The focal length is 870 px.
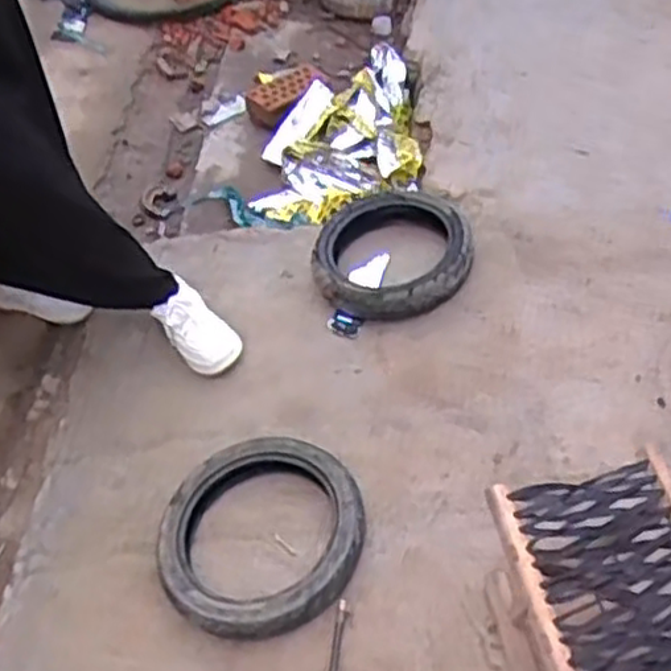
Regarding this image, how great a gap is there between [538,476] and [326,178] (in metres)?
1.057

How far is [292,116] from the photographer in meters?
2.365

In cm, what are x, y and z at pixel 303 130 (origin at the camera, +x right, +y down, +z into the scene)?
(-8.9, -56.4, 236.2)

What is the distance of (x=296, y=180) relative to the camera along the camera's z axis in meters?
2.279

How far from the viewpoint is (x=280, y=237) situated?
2.031 metres

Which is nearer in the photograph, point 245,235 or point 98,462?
point 98,462

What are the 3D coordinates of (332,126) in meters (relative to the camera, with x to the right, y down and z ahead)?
(-0.010, -0.588, 2.408)

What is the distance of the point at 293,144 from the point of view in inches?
91.79

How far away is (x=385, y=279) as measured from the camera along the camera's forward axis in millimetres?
1851

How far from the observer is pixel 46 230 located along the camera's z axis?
5.550 feet

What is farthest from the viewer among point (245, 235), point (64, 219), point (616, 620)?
point (245, 235)

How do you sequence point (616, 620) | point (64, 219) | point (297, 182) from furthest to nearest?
point (297, 182) > point (64, 219) > point (616, 620)

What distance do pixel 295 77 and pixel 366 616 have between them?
1.642 meters

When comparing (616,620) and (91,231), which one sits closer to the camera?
(616,620)

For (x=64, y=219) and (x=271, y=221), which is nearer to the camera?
(x=64, y=219)

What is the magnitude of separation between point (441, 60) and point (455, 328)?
3.369 feet

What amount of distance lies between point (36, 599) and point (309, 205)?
1078mm

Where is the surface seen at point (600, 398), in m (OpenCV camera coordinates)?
(0.490, 0.116, 1.596)

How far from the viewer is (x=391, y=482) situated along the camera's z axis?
5.133ft

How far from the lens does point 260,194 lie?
2253mm

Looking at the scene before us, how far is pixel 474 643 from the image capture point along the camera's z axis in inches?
53.41

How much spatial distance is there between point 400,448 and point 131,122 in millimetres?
1322

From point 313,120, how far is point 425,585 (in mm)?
1384
